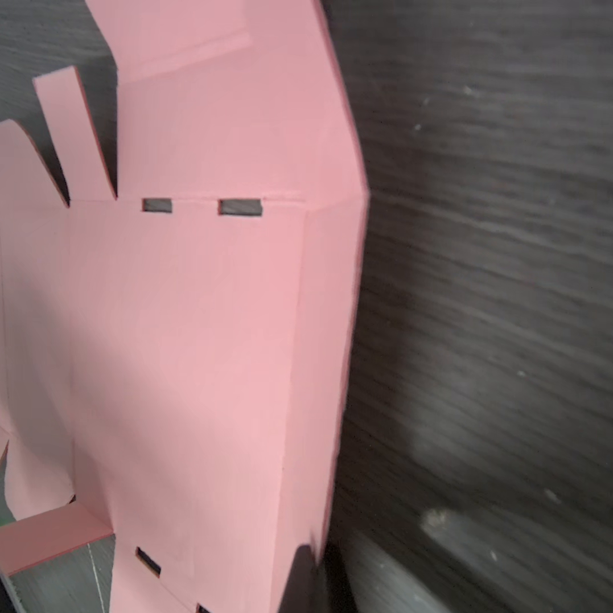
Input: Which direction along the image's vertical axis must the gripper shift to point at the cardboard blank @ (169,325)?
Output: Head up to aim at the cardboard blank @ (169,325).
Input: Along the gripper's pointing direction, would the cardboard blank @ (169,325) lie beyond a 0.08 metres advance? Yes or no?
Output: No.
Input: Could you tell me how far to the left or right the cardboard blank @ (169,325) is from the fingers in m?
Output: Approximately 0.05 metres left.
